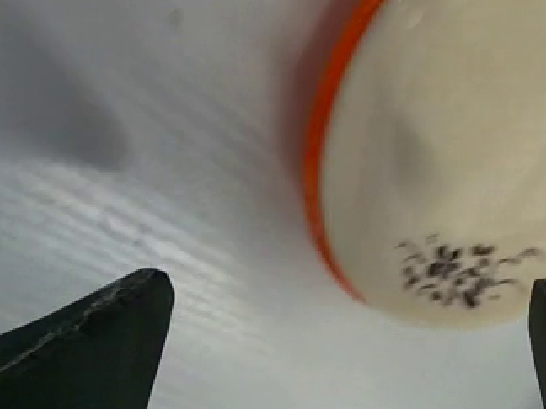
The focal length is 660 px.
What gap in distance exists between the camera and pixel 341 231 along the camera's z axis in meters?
0.179

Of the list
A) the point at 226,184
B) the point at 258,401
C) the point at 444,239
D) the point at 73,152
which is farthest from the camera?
the point at 258,401

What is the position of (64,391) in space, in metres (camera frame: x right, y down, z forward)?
(-0.032, 0.029, 0.107)

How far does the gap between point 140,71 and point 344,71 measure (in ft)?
0.149

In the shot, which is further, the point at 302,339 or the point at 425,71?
the point at 302,339

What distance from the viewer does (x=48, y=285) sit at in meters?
0.178

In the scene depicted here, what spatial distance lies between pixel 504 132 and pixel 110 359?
0.436 ft

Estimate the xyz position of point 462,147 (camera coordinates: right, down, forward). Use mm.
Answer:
(57, -17, 195)

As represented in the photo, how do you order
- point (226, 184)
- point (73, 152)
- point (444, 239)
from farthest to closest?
point (444, 239)
point (226, 184)
point (73, 152)

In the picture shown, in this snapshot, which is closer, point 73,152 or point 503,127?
point 73,152

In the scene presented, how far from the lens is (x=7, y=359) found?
0.323 ft

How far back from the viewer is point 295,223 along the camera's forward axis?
0.196m

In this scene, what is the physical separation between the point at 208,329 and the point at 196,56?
0.089m

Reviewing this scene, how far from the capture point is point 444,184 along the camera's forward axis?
0.200 m

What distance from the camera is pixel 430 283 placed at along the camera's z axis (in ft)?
0.692

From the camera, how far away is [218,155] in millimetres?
173

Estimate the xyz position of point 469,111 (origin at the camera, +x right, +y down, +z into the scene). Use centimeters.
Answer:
(5.7, -2.7, 18.8)

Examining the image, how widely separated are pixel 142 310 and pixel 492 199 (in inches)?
4.80

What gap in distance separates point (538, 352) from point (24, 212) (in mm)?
121

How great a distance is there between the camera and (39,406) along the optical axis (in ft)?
0.329

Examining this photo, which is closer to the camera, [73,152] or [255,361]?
[73,152]

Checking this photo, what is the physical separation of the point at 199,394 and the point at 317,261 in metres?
0.061

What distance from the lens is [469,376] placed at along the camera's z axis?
286 millimetres
